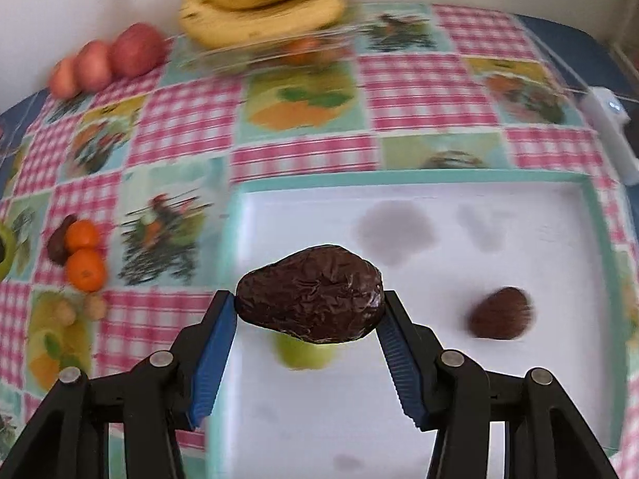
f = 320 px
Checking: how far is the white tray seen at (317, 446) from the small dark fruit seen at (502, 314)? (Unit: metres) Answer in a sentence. Measured point to point, the white tray seen at (317, 446) and the small dark fruit seen at (502, 314) are 0.141 m apart.
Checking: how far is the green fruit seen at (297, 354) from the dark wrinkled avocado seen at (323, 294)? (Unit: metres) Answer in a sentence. Measured point to point, the green fruit seen at (297, 354) and the dark wrinkled avocado seen at (323, 294) are 0.087 m apart.
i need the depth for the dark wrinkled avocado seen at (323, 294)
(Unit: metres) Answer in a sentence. The dark wrinkled avocado seen at (323, 294) is at a depth of 0.097 m.
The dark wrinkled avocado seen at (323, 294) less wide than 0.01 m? nope
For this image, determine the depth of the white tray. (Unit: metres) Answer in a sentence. Looking through the camera, the white tray is about 0.165 m away.
